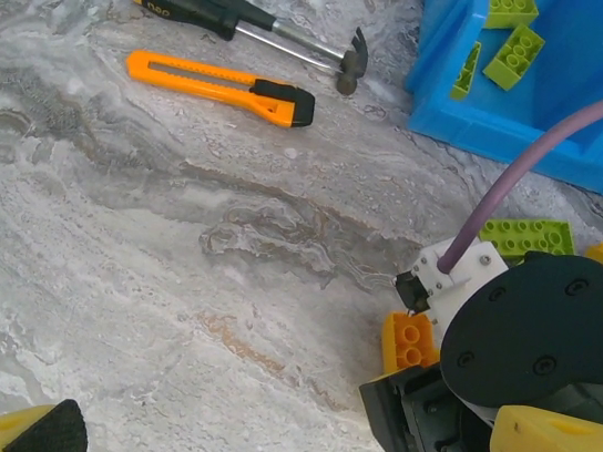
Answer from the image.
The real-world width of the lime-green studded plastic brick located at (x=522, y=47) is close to 3.1 cm.
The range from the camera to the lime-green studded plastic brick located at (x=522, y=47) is 41.7 cm.
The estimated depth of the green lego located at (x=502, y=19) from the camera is 43.2 cm.
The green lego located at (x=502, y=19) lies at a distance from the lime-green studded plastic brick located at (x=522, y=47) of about 4.0 cm.
